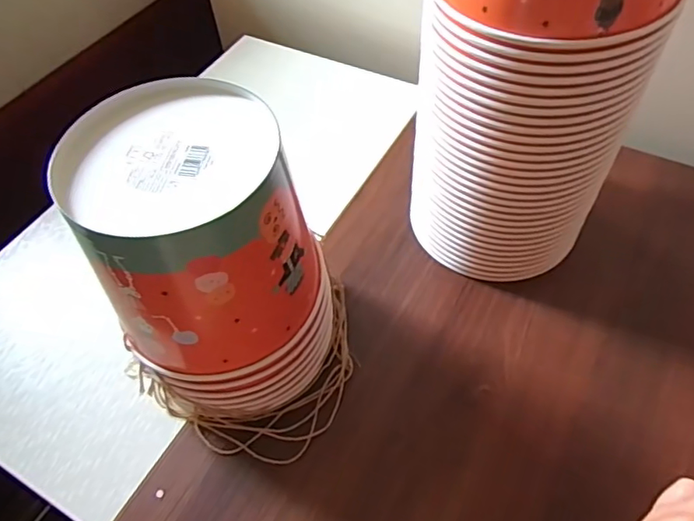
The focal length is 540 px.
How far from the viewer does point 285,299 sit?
355mm

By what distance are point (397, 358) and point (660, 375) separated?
0.704 ft

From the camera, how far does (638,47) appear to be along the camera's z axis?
33.0 cm

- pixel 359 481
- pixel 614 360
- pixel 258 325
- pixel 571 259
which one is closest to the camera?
pixel 258 325

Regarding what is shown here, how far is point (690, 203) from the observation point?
21.42 inches

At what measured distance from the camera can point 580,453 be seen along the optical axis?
1.358 ft

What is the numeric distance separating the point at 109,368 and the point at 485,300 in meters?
0.337

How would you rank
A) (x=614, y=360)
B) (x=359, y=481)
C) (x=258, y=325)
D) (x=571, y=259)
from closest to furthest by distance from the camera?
(x=258, y=325)
(x=359, y=481)
(x=614, y=360)
(x=571, y=259)

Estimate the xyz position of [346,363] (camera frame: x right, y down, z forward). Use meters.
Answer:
(0.000, 0.087, 0.454)

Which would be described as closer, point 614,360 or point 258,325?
point 258,325

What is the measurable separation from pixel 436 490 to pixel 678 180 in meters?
0.408

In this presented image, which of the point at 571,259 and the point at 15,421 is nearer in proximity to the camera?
the point at 15,421

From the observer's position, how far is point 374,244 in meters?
0.533

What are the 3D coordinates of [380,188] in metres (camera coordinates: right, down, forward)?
(0.035, -0.077, 0.575)

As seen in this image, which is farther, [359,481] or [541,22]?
[359,481]

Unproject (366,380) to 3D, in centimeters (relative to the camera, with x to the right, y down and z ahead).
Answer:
(1.6, 10.0, 44.9)

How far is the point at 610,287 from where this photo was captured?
0.490 meters

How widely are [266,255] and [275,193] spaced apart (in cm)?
3.7

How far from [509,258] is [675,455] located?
194mm

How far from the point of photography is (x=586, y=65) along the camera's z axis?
32.7cm

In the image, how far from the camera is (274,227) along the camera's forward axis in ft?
1.040

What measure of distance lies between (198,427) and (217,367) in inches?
3.41

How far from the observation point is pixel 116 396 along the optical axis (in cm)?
44.7
